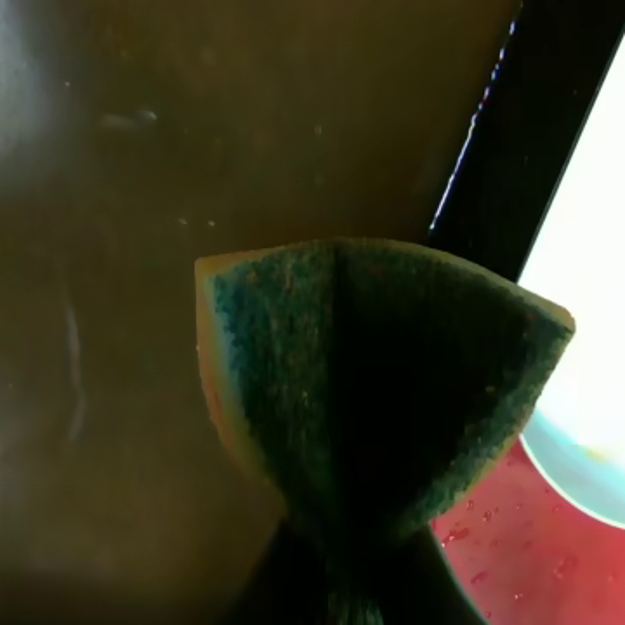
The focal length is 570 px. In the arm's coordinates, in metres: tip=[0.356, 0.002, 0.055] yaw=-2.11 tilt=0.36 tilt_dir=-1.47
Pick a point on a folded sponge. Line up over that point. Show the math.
Folded sponge: at (374, 382)
Going straight down, the gripper lands at: (286, 382)
Offset right in the picture ~ -0.001 m
Offset up in the picture ~ 0.029 m
Picture right, in the arm's axes = (cos(yaw), sin(yaw)) = (cos(-2.11), sin(-2.11)) = (-0.513, -0.858)
Picture up, in the arm's axes = (-sin(yaw), cos(yaw)) = (0.858, -0.513)
Move = offset right * picture right + offset up * picture up = -0.001 * (-0.513, -0.858) + 0.029 * (0.858, -0.513) = (0.025, -0.014) m
Goal = tip + move = (0.356, 0.002) + (0.025, -0.014) = (0.381, -0.012) m
Distance to move = sqrt(0.025**2 + (-0.014)**2) = 0.029 m
Lined up already (within 0.02 m)? 0.029 >= 0.02, so no
